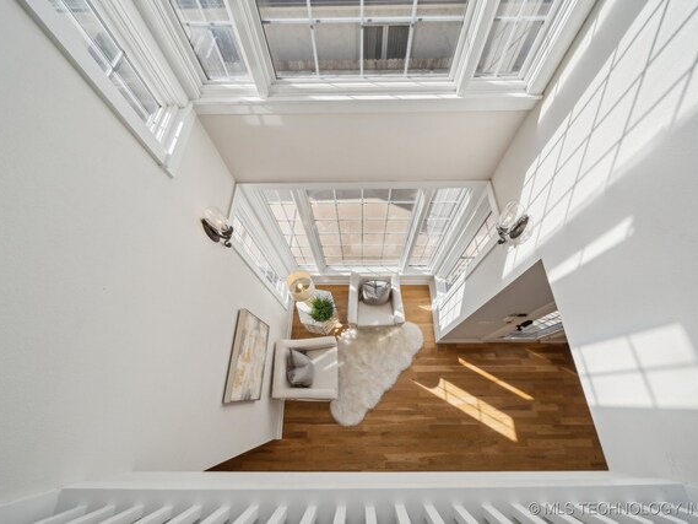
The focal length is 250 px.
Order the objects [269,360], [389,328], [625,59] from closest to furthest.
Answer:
1. [625,59]
2. [269,360]
3. [389,328]

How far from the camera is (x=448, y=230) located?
349 cm

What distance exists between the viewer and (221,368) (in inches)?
83.8

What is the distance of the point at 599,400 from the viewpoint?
1.14 m

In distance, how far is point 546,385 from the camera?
331 centimetres

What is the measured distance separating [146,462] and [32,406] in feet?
2.39

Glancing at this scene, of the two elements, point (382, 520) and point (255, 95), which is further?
point (255, 95)

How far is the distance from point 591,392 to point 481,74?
2181mm

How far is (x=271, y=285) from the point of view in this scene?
3377 mm

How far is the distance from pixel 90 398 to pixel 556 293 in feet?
7.72

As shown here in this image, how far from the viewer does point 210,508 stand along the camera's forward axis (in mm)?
896

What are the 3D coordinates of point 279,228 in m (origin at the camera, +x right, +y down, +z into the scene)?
(-0.95, -0.46, 3.47)

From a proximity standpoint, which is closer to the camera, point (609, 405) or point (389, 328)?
point (609, 405)

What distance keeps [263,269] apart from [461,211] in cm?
273

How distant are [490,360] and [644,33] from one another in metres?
3.65

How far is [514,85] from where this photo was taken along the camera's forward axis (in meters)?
1.79

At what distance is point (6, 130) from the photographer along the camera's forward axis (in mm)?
837

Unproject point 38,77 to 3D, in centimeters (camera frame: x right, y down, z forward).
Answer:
(-109, -65, 92)

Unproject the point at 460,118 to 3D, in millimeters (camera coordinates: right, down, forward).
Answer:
(907, -1155, 1953)

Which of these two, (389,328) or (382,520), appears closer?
(382,520)

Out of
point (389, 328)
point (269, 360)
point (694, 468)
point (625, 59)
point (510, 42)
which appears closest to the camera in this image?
point (694, 468)

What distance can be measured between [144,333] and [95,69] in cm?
122

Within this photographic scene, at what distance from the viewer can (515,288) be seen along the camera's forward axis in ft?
6.46
